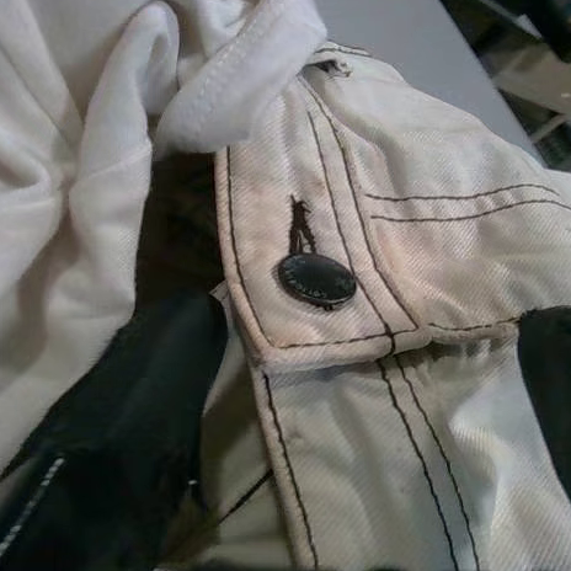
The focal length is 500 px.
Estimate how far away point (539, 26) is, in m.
0.893
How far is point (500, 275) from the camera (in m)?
0.127
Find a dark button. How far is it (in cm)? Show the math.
Pixel: (313, 278)
Edges: (278, 267), (354, 292)
Size in pixels = √((354 − 278)² + (292 − 267)²) = 80 px
True size ≈ 1.6 cm
Distance = focal length × true size / size in pixels = 500 × 1.6 / 80 = 10.0 cm
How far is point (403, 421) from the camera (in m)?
0.101
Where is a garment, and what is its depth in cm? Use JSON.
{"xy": [387, 415], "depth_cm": 10.1}
